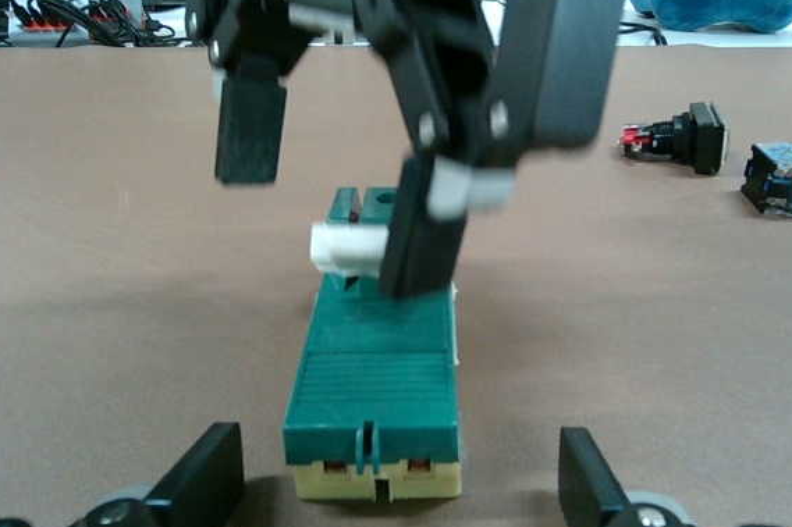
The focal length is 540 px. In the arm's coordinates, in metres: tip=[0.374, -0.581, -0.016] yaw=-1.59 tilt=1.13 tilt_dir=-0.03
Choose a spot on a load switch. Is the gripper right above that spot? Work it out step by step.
Load switch: pixel (376, 378)
Going straight down, the gripper lands at: (400, 457)
Offset right in the image ~ -0.006 m
Offset up in the image ~ -0.005 m, ignoring height (the point only appears above the landing spot because of the viewpoint)
Image right, in the arm's axes = (cos(yaw), sin(yaw)) = (cos(-1.59), sin(-1.59)) = (-0.019, -1.000)
Image up, in the arm's axes = (-sin(yaw), cos(yaw)) = (1.000, -0.019)
Move = offset right * image right + offset up * image up = -0.006 * (-0.019, -1.000) + (-0.005) * (1.000, -0.019) = (-0.005, 0.006) m
New position = tip + move = (0.374, -0.581) + (-0.005, 0.006) = (0.369, -0.575) m
Length of the move = sqrt((-0.005)**2 + 0.006**2) = 0.008 m
Lined up (within 0.02 m)? 0.008 < 0.02, so yes
